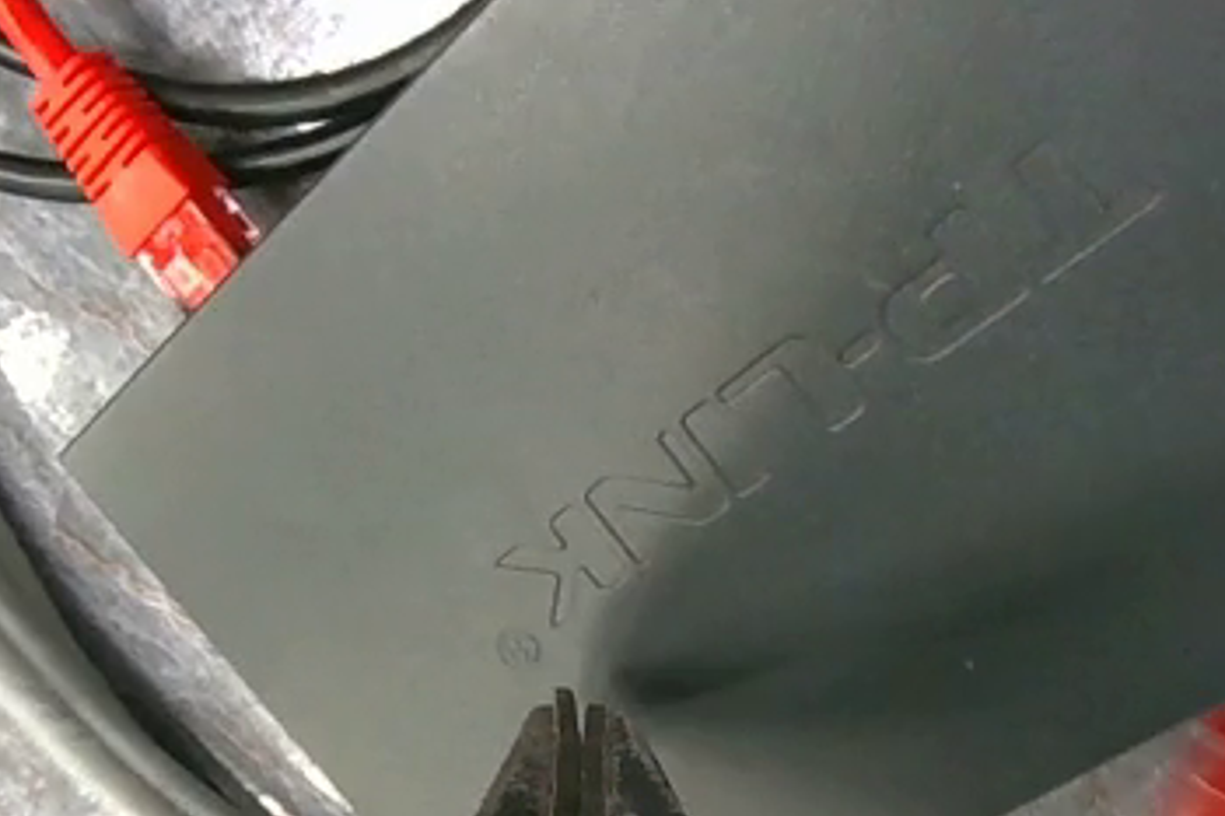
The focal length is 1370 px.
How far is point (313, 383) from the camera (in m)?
0.15
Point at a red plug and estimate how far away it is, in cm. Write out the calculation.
Position in the image: (169, 208)
Opposite edges: (98, 216), (185, 134)
Size in the image = √((185 - 98)² + (216 - 134)²) = 120 px
Physical size ≈ 1.5 cm
Depth = focal length · physical size / size in the image = 1370 · 1.5 / 120 = 17.1 cm
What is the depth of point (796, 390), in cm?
13.8
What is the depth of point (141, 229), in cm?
16.6
